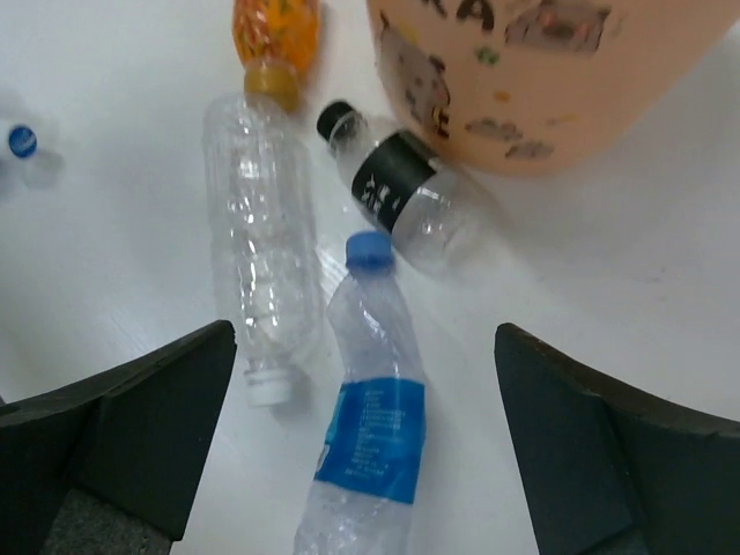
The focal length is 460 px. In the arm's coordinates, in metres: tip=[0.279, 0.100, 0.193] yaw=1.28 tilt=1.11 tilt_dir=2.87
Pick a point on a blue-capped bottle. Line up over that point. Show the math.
Blue-capped bottle: pixel (363, 490)
Spot straight below the gripper: (379, 356)
Offset right in the picture ≈ -0.007 m
Offset up in the picture ≈ -0.072 m
Picture right, in the arm's axes = (cos(yaw), sin(yaw)) = (cos(1.28), sin(1.28)) = (0.287, 0.958)
Picture up, in the arm's axes = (-sin(yaw), cos(yaw)) = (-0.958, 0.287)
Move = offset right × picture right + offset up × picture up = -0.007 × (0.287, 0.958) + (-0.072) × (-0.958, 0.287) = (0.067, -0.027) m
New position = tip + move = (0.279, 0.100) + (0.067, -0.027) = (0.346, 0.073) m
Distance to move = √(0.067² + (-0.027)²) = 0.072 m
Lined up before moving (within 0.02 m)? 0.072 ≥ 0.02, so no
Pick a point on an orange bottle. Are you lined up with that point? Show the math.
Orange bottle: pixel (275, 31)
Spot straight below the gripper: (379, 356)
Offset right in the picture ≈ -0.076 m
Offset up in the picture ≈ 0.230 m
Picture right, in the arm's axes = (cos(yaw), sin(yaw)) = (cos(1.28), sin(1.28)) = (0.287, 0.958)
Picture up, in the arm's axes = (-sin(yaw), cos(yaw)) = (-0.958, 0.287)
Move = offset right × picture right + offset up × picture up = -0.076 × (0.287, 0.958) + 0.230 × (-0.958, 0.287) = (-0.242, -0.007) m
New position = tip + move = (0.279, 0.100) + (-0.242, -0.007) = (0.037, 0.093) m
Distance to move = √((-0.242)² + (-0.007)²) = 0.242 m
Lined up (within 0.02 m)? 0.242 ≥ 0.02, so no
